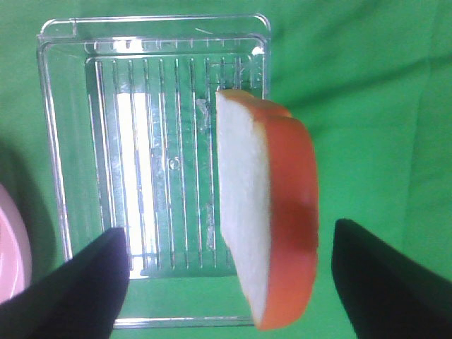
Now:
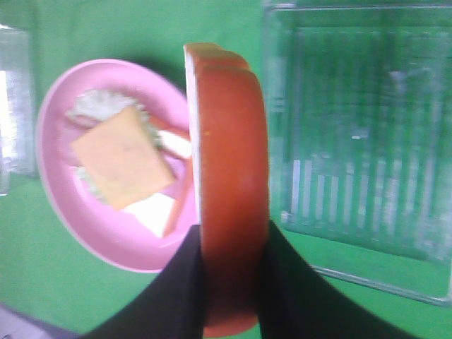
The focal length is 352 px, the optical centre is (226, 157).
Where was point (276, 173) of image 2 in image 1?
[95, 218]
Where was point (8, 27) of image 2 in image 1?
out of view
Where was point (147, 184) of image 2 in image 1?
out of view
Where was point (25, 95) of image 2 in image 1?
out of view
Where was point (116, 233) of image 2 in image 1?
out of view
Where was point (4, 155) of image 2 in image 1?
out of view
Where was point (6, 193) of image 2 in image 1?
out of view
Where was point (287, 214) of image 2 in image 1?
hidden
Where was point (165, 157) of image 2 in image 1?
out of view
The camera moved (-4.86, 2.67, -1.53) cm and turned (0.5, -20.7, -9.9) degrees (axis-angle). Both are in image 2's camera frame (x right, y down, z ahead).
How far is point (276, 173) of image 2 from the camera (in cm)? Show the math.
Same point in image 1: (95, 218)
Lens distortion: small
Without the rotation = (95, 218) rotated by (-0.5, 20.7, 9.9) degrees = (219, 206)
Shift in x = 219 - 276 = -57 px
Pixels from centre = 219 - 226 = -7 px
Depth = (focal length * move right - pixels from centre * move ahead) / shift = (352 * (-4.86) - (-7) * (-1.53)) / (-57) = (-1710.72 - 10.71) / (-57) = -1721.43 / (-57) = 30.2 cm
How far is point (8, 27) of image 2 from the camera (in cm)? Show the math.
Same point in image 1: out of view, so can't triangulate
Depth by eye ≈ 39.0 cm
